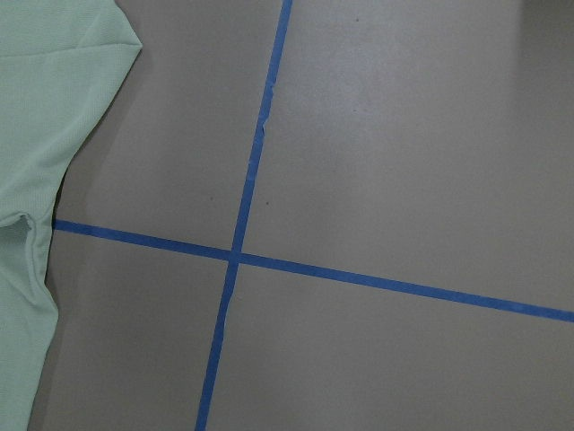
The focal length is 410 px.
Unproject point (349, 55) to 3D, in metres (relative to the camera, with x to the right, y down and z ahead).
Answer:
(0.063, -0.164, 0.428)

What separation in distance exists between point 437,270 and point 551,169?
0.160 metres

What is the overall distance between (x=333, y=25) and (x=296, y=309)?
0.291 meters

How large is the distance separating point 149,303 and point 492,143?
37.4cm

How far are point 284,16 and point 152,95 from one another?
15.9 cm

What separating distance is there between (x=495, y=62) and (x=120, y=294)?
444 mm

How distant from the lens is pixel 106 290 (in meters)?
0.389

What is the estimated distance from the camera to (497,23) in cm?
43.9

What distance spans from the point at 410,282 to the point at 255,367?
0.169 meters

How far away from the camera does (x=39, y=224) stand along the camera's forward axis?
1.210ft

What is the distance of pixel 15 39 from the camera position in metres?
0.415

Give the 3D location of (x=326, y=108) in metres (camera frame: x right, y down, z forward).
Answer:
(0.039, -0.107, 0.420)

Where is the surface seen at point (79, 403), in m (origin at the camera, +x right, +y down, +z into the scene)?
(-0.190, 0.172, 0.376)

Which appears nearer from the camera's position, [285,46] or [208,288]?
[208,288]

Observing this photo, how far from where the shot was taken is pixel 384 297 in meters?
0.400

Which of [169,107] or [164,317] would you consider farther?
[169,107]

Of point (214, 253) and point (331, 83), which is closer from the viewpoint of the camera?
point (214, 253)

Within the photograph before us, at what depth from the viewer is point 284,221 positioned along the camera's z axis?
40.4 cm

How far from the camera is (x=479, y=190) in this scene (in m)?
0.416

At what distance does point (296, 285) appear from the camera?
397 mm

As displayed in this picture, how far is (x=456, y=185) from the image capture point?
0.416 meters
